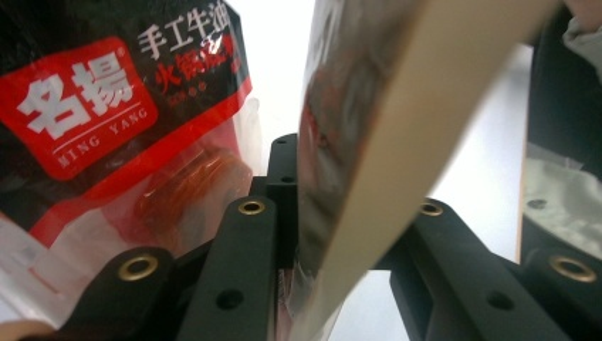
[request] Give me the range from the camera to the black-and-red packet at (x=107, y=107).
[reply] 4.0in.
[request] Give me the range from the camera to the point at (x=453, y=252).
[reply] 2.5in.
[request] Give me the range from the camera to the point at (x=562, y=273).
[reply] 2.4in.
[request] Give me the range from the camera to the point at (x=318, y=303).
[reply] 3.3in.
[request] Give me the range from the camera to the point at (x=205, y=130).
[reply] 5.4in.
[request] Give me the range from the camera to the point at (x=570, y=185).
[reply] 15.2in.
